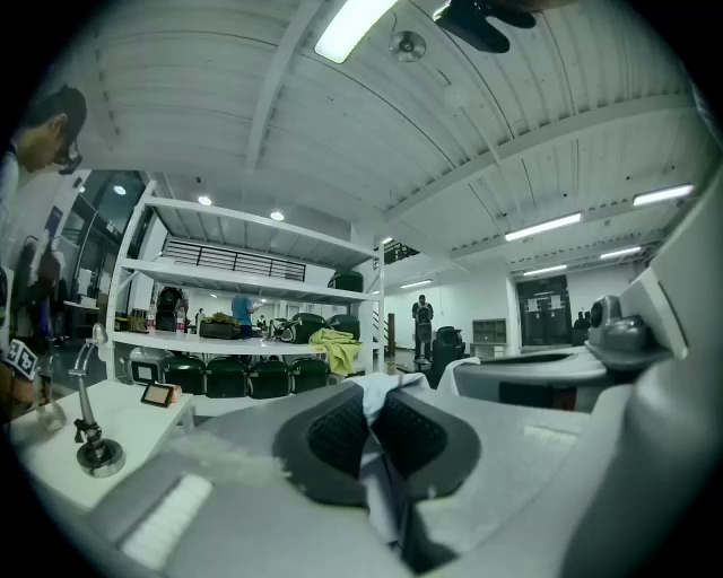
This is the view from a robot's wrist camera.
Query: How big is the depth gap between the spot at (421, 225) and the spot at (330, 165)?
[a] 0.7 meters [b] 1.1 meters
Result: b
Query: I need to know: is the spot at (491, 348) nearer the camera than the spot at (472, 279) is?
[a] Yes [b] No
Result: a
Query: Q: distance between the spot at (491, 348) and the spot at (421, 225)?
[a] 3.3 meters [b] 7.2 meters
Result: a
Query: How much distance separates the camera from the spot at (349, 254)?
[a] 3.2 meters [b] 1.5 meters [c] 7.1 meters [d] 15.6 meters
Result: b
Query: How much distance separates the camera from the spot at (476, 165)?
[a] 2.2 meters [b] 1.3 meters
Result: b
